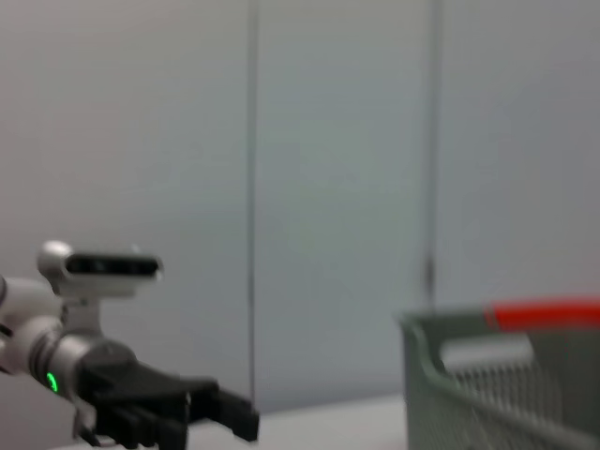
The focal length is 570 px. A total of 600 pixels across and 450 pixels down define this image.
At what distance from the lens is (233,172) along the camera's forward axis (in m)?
0.88

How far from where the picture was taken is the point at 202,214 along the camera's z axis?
873 millimetres

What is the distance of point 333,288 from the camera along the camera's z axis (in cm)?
91.3

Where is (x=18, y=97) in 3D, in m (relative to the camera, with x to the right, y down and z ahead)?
(-0.412, -0.185, 0.820)

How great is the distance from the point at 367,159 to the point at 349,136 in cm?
4.7

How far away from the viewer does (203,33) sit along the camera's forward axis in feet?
2.84

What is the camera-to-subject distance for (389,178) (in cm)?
92.2

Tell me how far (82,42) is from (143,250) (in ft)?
1.03

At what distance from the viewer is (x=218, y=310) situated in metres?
0.88

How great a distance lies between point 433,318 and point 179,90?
524mm

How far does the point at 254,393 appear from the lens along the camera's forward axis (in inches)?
35.27

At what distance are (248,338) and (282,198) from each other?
0.746ft

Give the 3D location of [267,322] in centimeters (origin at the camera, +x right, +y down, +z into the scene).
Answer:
(-6.1, 15.0, 89.6)

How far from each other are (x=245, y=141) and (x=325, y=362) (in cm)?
37.5

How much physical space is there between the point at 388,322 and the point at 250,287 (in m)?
0.23

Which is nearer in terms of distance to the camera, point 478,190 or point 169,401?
point 169,401

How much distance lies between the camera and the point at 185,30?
0.86 meters

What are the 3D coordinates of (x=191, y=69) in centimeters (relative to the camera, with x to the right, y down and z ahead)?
(-17.3, -23.8, 86.3)

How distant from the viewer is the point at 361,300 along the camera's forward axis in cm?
92.2

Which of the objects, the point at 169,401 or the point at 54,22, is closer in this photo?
the point at 169,401
